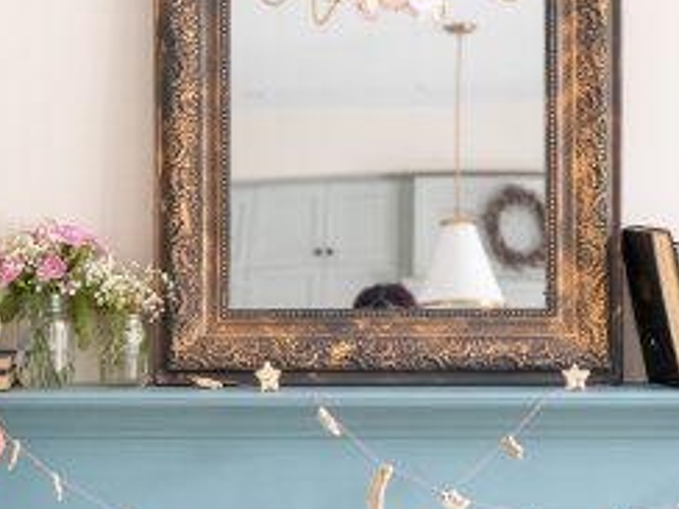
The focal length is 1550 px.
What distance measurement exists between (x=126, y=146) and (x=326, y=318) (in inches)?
15.7

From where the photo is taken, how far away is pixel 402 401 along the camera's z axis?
212 centimetres

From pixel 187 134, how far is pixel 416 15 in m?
0.38

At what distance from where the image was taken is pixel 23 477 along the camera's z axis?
2.23m

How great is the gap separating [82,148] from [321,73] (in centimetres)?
38

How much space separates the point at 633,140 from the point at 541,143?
0.14 meters

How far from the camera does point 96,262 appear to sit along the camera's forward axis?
7.28 feet

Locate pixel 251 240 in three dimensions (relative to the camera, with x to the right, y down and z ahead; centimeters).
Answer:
(-13, -2, 228)

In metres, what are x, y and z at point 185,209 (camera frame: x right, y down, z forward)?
(-0.23, -0.06, 2.27)

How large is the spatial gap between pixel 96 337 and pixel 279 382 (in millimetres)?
283

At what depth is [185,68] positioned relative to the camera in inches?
89.4

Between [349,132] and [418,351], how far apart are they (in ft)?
1.11

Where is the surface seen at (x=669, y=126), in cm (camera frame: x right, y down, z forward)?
(49, -19, 230)

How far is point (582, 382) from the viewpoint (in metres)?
2.15

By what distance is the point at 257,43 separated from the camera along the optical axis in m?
2.29

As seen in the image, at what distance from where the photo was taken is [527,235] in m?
2.27

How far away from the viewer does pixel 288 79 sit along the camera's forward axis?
7.51 feet

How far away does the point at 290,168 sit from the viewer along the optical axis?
2284 mm
